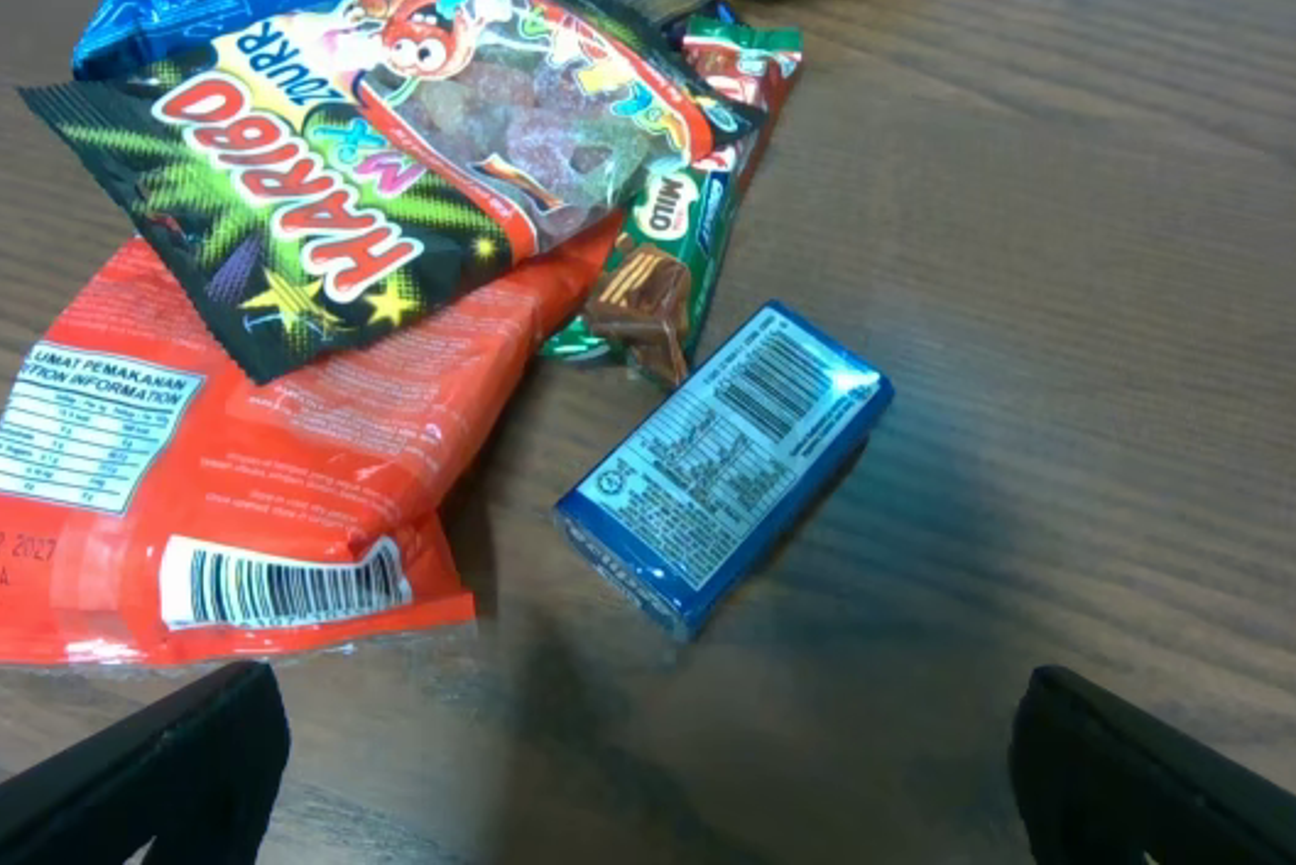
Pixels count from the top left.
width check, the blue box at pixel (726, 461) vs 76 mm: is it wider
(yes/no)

no

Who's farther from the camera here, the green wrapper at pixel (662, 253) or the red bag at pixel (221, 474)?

the green wrapper

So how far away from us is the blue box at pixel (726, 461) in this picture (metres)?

0.175 m

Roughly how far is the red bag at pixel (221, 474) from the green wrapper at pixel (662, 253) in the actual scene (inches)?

4.5 in

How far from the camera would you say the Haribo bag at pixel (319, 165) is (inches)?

7.8 in

